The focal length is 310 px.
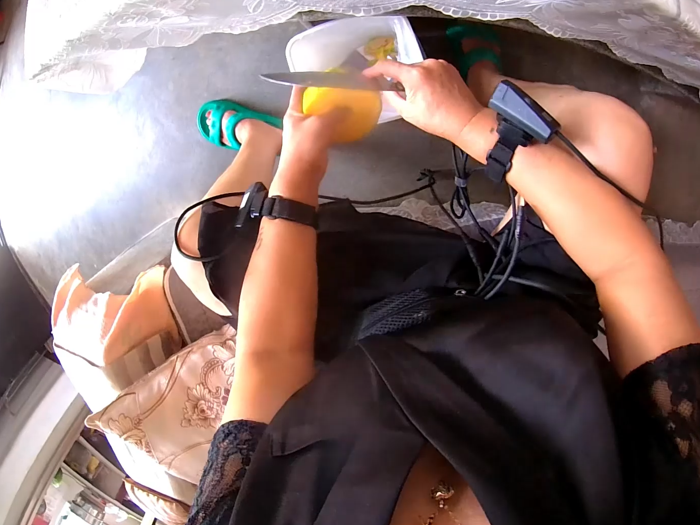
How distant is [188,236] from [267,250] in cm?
11.0

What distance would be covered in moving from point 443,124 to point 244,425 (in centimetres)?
34.6

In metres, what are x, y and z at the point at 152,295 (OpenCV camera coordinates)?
(-0.343, 0.058, 0.465)

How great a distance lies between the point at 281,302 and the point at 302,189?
0.133m

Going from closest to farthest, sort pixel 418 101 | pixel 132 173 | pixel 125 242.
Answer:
pixel 418 101, pixel 132 173, pixel 125 242

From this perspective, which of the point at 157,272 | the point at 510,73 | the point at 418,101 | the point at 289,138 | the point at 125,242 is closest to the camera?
the point at 418,101

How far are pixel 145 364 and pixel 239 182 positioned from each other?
37.5 centimetres

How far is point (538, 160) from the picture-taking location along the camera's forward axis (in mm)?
254

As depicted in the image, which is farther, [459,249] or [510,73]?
[510,73]

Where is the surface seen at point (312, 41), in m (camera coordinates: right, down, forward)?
(-0.064, -0.389, 0.448)

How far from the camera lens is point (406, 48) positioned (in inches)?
16.72

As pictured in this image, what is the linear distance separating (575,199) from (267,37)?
76.1 centimetres

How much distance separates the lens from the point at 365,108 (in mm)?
374

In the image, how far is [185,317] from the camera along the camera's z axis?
0.506m

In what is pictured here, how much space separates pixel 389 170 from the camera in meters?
0.761

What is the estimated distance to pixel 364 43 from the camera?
515 mm

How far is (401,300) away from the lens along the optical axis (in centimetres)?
34.0

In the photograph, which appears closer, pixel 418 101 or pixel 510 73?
pixel 418 101

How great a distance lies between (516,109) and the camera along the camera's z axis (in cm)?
23.2

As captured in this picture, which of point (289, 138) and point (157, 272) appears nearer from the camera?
point (289, 138)

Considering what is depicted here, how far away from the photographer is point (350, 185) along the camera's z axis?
801mm

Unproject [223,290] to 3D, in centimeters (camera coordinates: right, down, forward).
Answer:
(-15.4, 3.4, 35.9)

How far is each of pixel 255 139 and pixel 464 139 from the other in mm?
477
